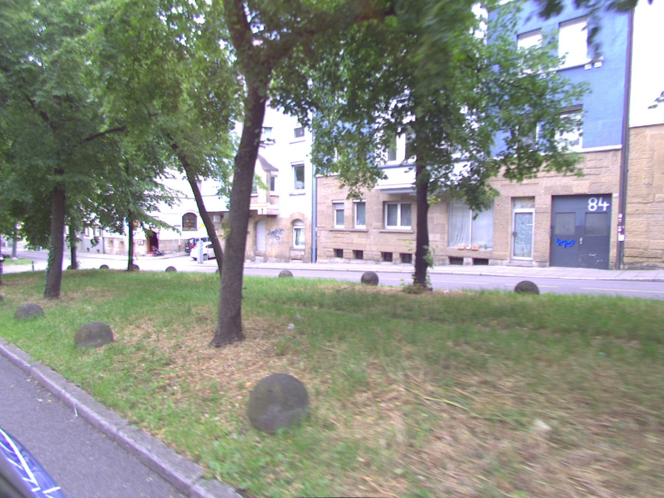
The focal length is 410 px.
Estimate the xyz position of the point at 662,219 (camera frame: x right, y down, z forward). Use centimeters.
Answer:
(1133, -99, 1378)

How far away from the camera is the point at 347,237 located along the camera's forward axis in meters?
23.7

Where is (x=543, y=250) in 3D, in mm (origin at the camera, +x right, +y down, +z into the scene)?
(8578, 66, 16486)

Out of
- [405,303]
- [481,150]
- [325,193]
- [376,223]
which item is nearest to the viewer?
[405,303]

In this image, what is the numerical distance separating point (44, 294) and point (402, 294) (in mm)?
10662

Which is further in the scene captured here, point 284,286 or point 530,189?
point 530,189

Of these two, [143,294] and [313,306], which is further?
[143,294]

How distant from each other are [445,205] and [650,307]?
46.5 ft

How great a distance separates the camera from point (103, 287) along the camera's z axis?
12609 millimetres

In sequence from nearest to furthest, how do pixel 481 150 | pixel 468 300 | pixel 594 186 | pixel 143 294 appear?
pixel 468 300 < pixel 481 150 < pixel 143 294 < pixel 594 186

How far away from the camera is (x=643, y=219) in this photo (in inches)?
558

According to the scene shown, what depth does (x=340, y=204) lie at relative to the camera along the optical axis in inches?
955

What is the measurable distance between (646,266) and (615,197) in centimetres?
258

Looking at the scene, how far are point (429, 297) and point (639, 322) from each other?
11.3 feet

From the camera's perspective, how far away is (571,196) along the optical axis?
1586 centimetres

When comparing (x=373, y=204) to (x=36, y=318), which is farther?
(x=373, y=204)

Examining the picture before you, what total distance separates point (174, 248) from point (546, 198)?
36913mm

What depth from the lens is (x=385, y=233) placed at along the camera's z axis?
21861 millimetres

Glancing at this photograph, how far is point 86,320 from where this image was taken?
7.70 metres

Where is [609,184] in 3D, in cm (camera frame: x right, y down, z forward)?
(1015, -231, 1481)

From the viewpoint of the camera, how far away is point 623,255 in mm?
14599

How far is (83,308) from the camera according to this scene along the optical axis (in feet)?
30.5

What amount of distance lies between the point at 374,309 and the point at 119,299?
6.19 m
